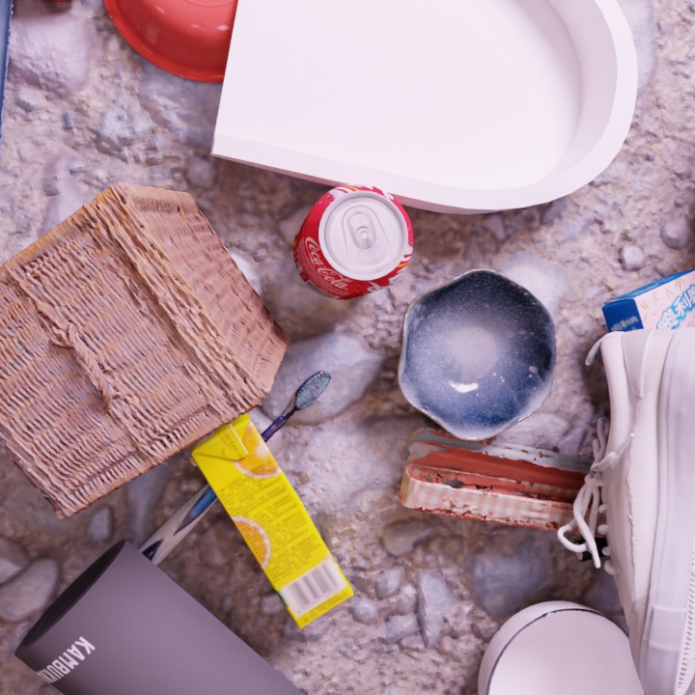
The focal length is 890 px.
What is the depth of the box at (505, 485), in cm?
61.7
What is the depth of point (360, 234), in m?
0.515
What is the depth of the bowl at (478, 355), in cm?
59.5
